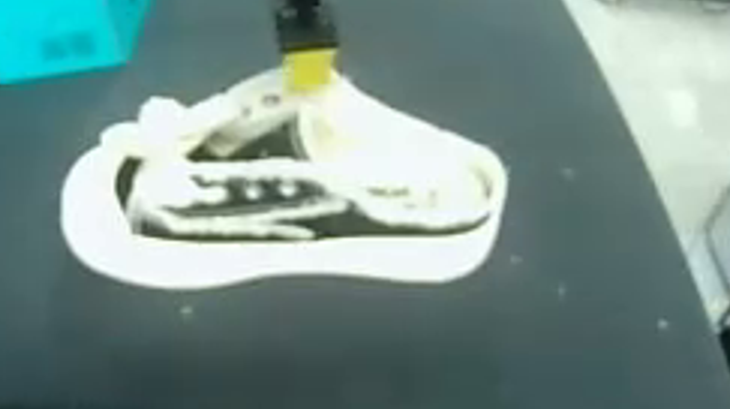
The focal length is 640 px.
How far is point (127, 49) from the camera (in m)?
0.505
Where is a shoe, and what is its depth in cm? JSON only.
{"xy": [265, 181], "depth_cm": 30.2}
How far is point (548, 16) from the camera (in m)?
0.519
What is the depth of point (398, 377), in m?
0.332
